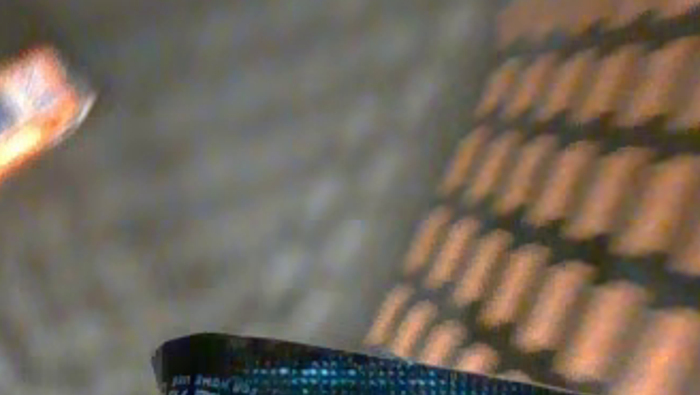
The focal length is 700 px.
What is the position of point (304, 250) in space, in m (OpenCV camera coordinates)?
(-0.021, 0.023, 0.303)

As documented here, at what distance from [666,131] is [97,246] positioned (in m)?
0.219

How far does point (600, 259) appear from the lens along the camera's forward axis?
19.6 cm

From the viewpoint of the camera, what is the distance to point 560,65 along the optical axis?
0.252 m

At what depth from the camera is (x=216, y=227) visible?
11.64 inches

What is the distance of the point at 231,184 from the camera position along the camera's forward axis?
29.4 cm

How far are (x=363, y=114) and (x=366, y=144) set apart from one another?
1.3 centimetres

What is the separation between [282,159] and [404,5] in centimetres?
8.3

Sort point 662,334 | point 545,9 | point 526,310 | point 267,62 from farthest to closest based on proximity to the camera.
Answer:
point 267,62, point 545,9, point 526,310, point 662,334

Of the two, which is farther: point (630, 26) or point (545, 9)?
point (545, 9)

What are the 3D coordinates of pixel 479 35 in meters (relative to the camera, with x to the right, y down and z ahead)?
(0.054, -0.069, 0.299)

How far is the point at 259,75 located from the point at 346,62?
0.038m

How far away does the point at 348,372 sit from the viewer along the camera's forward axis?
8.0cm

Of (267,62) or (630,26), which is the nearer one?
(630,26)

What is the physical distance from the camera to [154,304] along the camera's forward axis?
0.296 m

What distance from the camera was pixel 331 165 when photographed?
0.299 metres

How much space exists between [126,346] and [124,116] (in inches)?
3.94

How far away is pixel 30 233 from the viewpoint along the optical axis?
283 mm

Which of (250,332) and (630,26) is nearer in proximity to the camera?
(630,26)

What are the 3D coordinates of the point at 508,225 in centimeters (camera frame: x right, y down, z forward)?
(5.4, 0.9, 24.1)

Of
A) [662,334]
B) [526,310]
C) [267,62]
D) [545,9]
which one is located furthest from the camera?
[267,62]

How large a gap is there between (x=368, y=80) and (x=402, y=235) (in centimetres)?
6.8

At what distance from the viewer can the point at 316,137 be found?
297 mm
